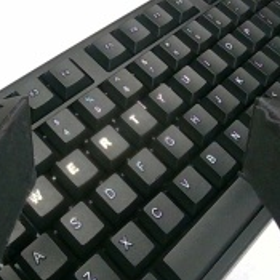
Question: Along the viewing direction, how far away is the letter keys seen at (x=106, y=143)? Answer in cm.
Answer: 15.5 cm

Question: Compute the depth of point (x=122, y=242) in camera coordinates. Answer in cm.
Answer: 13.6 cm

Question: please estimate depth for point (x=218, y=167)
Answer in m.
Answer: 0.161 m

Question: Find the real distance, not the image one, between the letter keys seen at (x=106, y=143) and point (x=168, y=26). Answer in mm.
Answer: 85 mm

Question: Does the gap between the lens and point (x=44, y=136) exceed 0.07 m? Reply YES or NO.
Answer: YES

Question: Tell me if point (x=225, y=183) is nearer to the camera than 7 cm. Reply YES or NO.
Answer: NO

